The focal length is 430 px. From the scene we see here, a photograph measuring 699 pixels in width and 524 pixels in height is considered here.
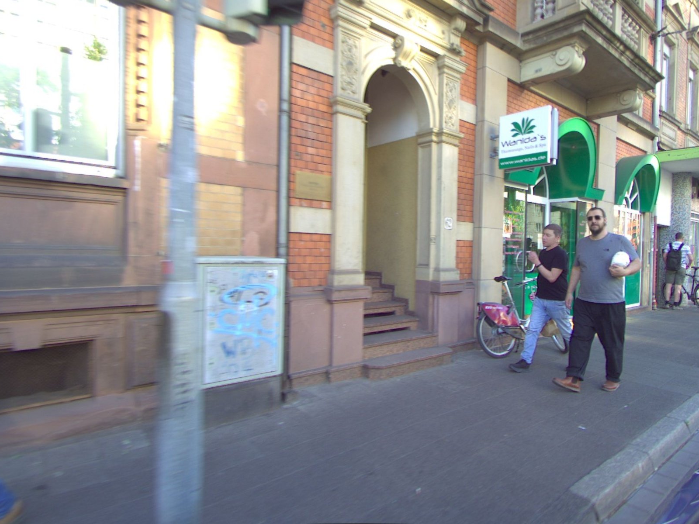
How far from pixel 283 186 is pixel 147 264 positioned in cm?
139

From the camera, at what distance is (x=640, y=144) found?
1020 cm

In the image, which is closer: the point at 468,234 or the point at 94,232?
the point at 94,232

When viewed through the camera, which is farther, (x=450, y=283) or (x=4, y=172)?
(x=450, y=283)

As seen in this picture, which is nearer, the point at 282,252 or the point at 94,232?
the point at 94,232

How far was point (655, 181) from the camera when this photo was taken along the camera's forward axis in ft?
33.1

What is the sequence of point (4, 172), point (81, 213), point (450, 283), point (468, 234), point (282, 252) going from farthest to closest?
point (468, 234)
point (450, 283)
point (282, 252)
point (81, 213)
point (4, 172)

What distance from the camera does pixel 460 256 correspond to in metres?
6.01

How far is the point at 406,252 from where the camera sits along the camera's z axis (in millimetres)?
6047

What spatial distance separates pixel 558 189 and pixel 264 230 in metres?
6.59

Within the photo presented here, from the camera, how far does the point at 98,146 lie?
3503 mm

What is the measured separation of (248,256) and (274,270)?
0.25 metres

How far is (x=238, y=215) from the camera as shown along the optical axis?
12.9 feet

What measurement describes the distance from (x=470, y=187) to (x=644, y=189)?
6.93 meters

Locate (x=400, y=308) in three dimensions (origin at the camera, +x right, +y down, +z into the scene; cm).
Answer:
(70, 62, 595)

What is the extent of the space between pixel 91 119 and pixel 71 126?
0.48 feet

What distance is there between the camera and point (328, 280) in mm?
4594

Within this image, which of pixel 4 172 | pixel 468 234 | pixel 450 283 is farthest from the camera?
pixel 468 234

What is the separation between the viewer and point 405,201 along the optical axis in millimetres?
6062

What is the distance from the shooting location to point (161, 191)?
3.52 m

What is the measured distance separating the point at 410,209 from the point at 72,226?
157 inches

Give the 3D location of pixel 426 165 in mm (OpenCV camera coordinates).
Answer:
(1018, -1229, 5708)

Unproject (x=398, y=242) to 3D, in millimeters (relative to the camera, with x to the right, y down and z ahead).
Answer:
(707, -268, 6177)
